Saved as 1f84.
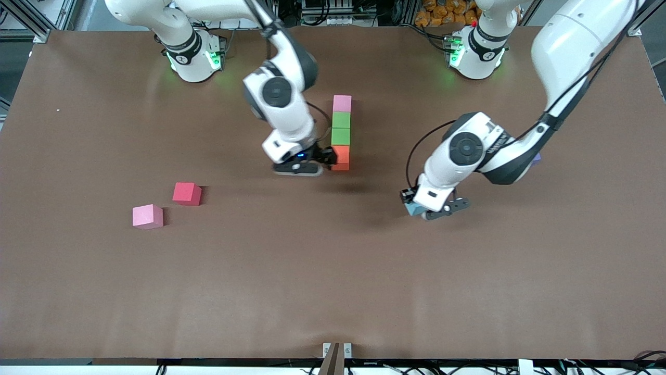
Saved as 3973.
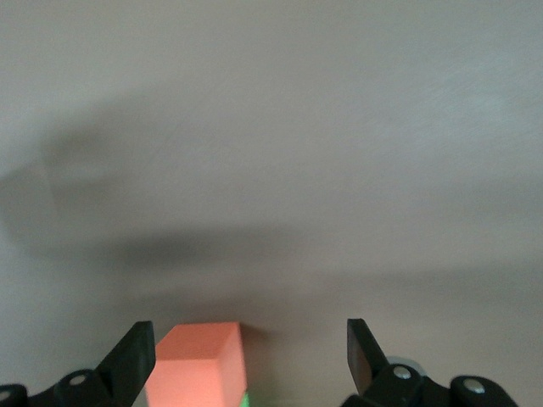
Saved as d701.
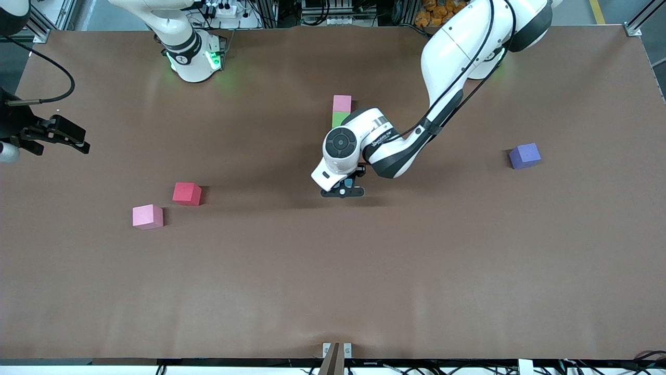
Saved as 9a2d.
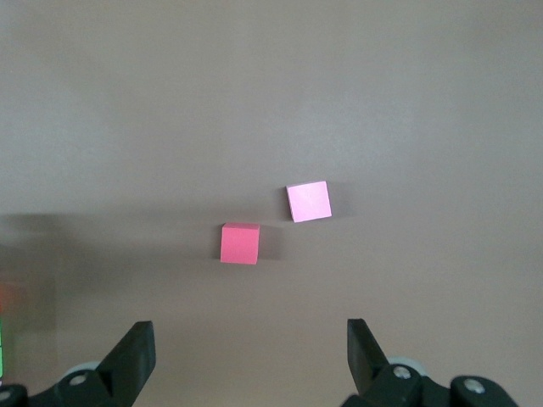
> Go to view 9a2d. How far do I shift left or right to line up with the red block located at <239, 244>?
Left 1.6 in
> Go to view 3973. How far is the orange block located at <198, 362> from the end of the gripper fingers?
3.6 in
